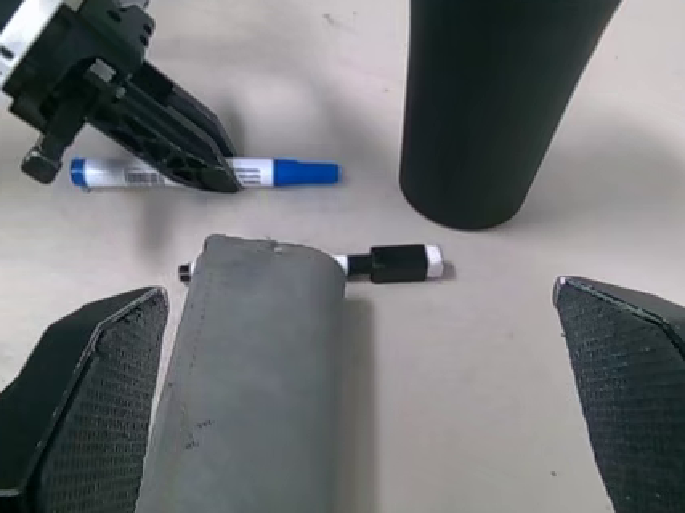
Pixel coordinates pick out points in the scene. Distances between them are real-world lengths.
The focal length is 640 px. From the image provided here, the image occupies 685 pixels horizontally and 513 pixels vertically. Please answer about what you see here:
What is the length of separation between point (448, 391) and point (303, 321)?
0.055 meters

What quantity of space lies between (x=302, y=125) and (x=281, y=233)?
0.073 metres

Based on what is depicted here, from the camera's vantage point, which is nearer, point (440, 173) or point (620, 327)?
point (620, 327)

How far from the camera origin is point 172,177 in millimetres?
264

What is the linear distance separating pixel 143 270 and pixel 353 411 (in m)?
0.096

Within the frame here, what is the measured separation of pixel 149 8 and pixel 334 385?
0.283 m

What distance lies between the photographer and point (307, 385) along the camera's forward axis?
18.5 centimetres

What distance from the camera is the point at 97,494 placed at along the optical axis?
0.070 meters

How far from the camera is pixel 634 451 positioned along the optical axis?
82 mm

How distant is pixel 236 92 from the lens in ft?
1.048

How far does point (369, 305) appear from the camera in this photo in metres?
0.237

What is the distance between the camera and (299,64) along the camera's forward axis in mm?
340

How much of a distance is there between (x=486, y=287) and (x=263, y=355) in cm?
9.7

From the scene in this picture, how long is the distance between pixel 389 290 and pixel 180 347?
8.5cm

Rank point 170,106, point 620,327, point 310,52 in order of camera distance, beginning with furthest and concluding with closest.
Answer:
1. point 310,52
2. point 170,106
3. point 620,327

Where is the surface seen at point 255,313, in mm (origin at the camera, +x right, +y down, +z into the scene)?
(-27, 18, 199)

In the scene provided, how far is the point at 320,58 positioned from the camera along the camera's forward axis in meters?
0.344

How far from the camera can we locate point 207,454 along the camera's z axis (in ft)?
0.544

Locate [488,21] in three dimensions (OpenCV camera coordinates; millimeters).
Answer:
(44, -72, 198)

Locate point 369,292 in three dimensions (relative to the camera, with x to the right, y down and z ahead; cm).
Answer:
(1.0, 1.4, 24.1)

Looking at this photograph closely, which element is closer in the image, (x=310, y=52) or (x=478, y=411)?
(x=478, y=411)

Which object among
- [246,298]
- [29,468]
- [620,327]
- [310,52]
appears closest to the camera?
[29,468]

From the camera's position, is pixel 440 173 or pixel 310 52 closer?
pixel 440 173
